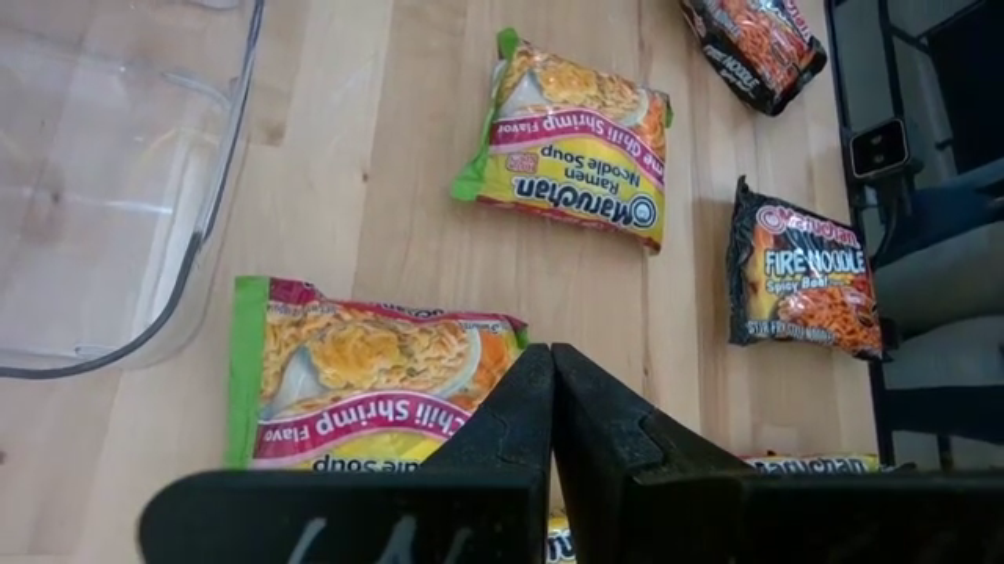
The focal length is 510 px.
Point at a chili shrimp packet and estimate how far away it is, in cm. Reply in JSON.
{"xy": [567, 165], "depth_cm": 29.7}
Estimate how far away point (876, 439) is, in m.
0.413
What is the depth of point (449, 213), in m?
0.300
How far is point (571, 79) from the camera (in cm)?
30.9
